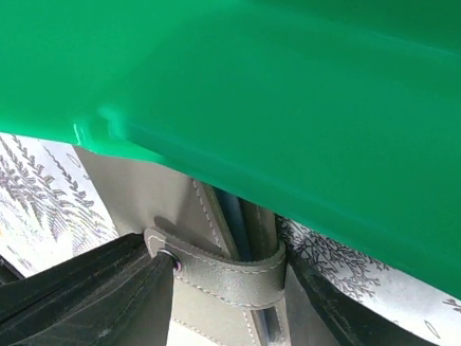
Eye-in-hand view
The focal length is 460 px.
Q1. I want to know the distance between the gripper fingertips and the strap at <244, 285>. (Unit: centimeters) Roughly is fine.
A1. 1 cm away.

